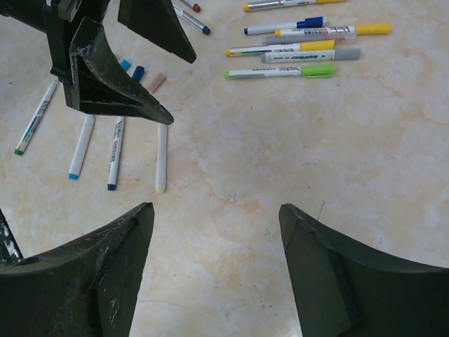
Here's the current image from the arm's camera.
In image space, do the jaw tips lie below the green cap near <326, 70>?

Yes

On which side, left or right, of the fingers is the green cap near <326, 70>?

Right

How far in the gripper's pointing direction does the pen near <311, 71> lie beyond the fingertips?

Around 234 millimetres

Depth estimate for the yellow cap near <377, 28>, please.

Around 339 millimetres

